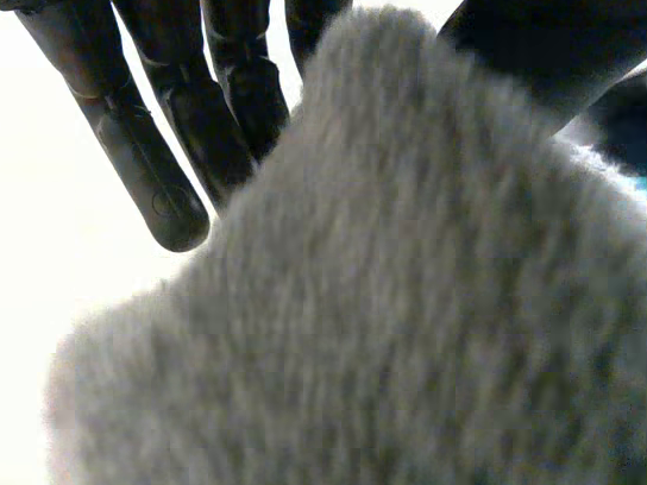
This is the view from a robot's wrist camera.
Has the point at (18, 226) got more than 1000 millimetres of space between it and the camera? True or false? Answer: False.
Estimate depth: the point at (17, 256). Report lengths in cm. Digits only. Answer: 53.4
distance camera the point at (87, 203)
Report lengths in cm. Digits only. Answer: 59.1
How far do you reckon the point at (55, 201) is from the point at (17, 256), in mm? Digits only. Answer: 80
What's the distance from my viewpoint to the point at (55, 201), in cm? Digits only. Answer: 56.7
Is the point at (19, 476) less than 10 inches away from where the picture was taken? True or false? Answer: False.
